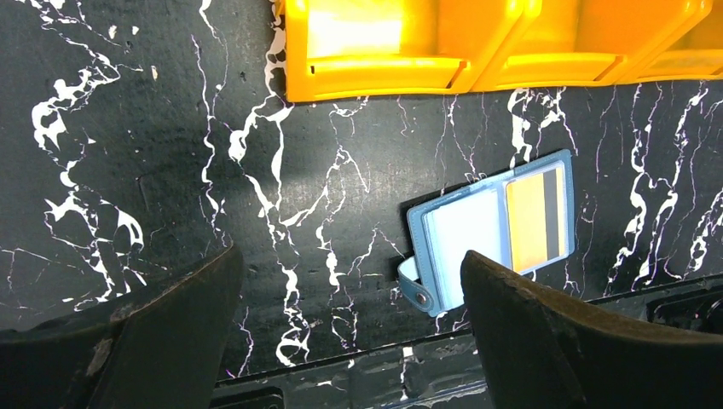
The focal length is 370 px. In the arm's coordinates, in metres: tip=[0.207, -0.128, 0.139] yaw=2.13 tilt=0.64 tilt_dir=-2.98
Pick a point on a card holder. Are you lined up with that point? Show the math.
Card holder: pixel (503, 217)
Going straight down, the gripper lands at: (302, 185)
Error right in the image ≈ 0.163 m
Error up in the image ≈ -0.035 m
Image right, in the arm's axes = (cos(yaw), sin(yaw)) = (cos(2.13), sin(2.13)) = (-0.531, 0.848)
Image up, in the arm's axes = (-sin(yaw), cos(yaw)) = (-0.848, -0.531)
Move = error right * image right + error up * image up = 0.163 * (-0.531, 0.848) + (-0.035) * (-0.848, -0.531) = (-0.057, 0.157) m
New position = tip + move = (0.207, -0.128) + (-0.057, 0.157) = (0.150, 0.029) m
Length of the move = sqrt((-0.057)^2 + 0.157^2) = 0.167 m
Lined up (within 0.02 m)? 0.167 >= 0.02, so no
